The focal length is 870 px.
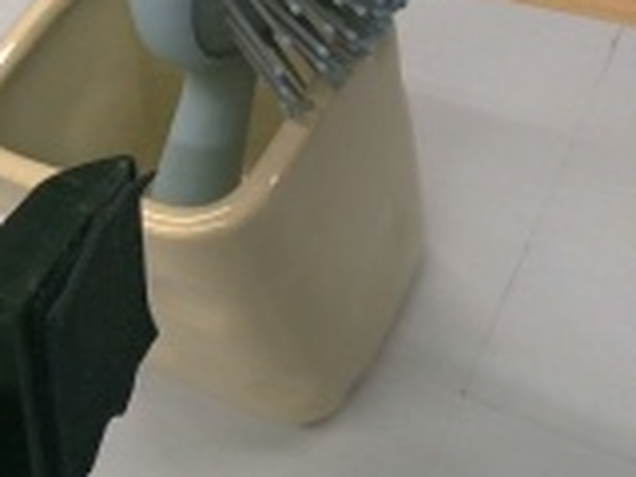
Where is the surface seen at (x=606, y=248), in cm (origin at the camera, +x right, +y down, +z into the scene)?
(8.7, 0.3, 26.2)

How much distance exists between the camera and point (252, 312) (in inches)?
7.23

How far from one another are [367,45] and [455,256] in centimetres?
11.9

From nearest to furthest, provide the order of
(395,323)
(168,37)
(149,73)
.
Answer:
(168,37), (149,73), (395,323)

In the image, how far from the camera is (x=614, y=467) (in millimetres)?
227

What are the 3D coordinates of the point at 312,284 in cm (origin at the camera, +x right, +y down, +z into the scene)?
(-0.1, 1.0, 19.0)

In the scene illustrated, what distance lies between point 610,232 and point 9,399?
22.5 cm

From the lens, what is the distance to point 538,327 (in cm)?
25.2

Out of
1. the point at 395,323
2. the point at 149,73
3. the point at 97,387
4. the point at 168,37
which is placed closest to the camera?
the point at 97,387

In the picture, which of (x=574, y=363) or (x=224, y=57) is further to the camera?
(x=574, y=363)

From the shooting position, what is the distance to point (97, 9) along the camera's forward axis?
0.703ft

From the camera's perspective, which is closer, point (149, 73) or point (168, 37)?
point (168, 37)

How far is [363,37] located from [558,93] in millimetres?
157

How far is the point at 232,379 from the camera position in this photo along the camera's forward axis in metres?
0.219

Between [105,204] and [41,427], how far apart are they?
2.5 cm

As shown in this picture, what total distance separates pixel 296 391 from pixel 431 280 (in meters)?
0.066

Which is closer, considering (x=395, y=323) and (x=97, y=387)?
(x=97, y=387)

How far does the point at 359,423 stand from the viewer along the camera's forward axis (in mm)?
246

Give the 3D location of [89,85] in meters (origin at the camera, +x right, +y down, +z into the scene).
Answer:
(-0.059, -0.039, 0.221)

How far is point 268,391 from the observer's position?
22.0cm

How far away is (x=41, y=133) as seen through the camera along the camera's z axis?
21.1 cm

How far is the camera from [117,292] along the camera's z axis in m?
0.092

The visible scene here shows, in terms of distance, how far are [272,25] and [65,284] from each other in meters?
0.083
